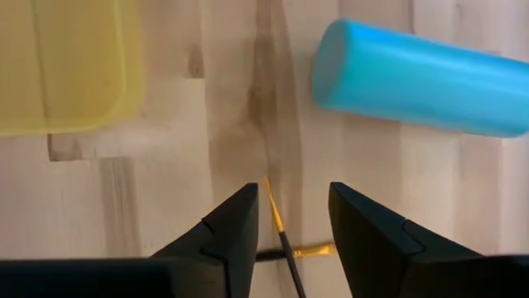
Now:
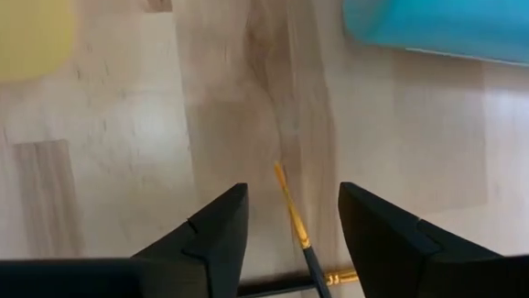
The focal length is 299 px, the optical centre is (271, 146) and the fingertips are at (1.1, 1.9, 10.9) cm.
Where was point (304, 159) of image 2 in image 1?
[282, 173]
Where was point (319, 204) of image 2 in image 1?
[291, 203]
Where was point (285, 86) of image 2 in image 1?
[272, 127]
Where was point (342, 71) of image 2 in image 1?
[310, 119]
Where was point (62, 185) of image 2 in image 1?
[127, 186]
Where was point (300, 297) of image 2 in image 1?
[276, 267]
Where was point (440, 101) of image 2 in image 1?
[372, 143]
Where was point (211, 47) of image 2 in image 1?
[226, 101]
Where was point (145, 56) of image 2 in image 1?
[184, 105]
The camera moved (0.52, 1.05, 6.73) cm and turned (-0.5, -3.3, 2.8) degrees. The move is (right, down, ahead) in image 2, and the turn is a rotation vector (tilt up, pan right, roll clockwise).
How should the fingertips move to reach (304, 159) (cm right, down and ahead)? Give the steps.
Same point in image 1: (282, 173)
Lens distortion: small, but there's too little parallax to triangulate reliably
Depth ~ 12.3 cm
Right of the camera = (x - centre x) * depth / focal length = (304 - 271) * 12.3 / 299 = 1.4 cm
Down from the camera = (y - centre y) * depth / focal length = (159 - 146) * 12.3 / 299 = 0.5 cm
Offset = (right, down, depth) - fingertips = (1.4, 0.5, 12.3) - (1.1, 1.9, 10.9) = (0.3, -1.4, 1.4) cm
Between the fingers? no
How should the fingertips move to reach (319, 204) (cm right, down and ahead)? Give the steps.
Same point in image 1: (291, 203)
Lens distortion: small
With the camera's turn undone = (291, 203) rotated by (0.5, 3.3, -2.8) degrees = (311, 199)
Parallax in x = 311 - 319 = -8 px, too small to triangulate
Depth ~ 12.6 cm
Right of the camera = (x - centre x) * depth / focal length = (319 - 271) * 12.6 / 299 = 2.0 cm
Down from the camera = (y - centre y) * depth / focal length = (204 - 146) * 12.6 / 299 = 2.4 cm
Offset = (right, down, depth) - fingertips = (2.0, 2.4, 12.6) - (1.1, 1.9, 10.9) = (0.9, 0.5, 1.7) cm
Between the fingers? maybe
